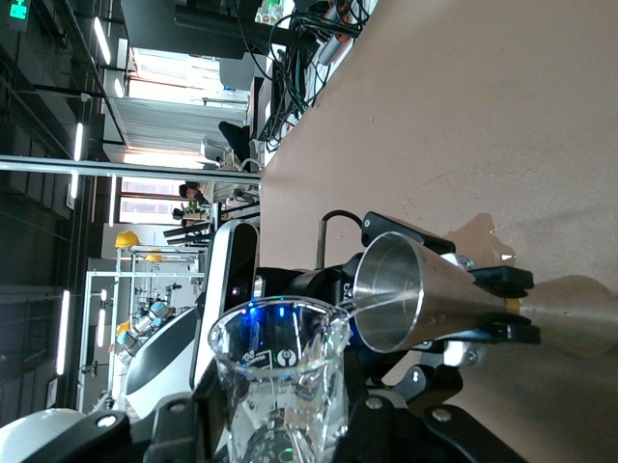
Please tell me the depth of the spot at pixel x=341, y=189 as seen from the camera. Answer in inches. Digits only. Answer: 27.8
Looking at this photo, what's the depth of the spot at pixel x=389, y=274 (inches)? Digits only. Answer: 6.3
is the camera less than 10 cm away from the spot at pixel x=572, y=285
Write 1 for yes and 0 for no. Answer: 0
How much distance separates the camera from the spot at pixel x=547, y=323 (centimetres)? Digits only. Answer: 16.8
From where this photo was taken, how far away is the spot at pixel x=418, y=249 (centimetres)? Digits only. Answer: 13.6
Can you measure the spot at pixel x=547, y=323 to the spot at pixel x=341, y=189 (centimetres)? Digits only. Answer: 55.5
